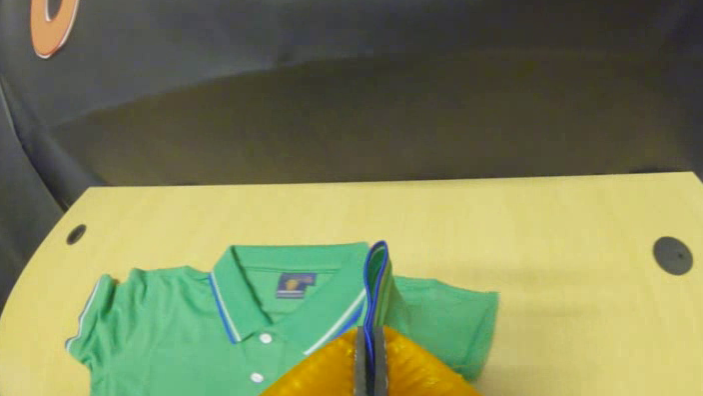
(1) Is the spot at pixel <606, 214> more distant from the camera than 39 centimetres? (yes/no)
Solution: no
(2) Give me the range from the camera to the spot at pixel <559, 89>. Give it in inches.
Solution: about 8.9 inches
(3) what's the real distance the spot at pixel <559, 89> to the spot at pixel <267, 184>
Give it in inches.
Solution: about 14.5 inches
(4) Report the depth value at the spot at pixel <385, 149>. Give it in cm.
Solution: about 33.4 centimetres
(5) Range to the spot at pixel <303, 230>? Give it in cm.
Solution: about 34.4 centimetres
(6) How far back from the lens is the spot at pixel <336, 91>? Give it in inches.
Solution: about 10.8 inches
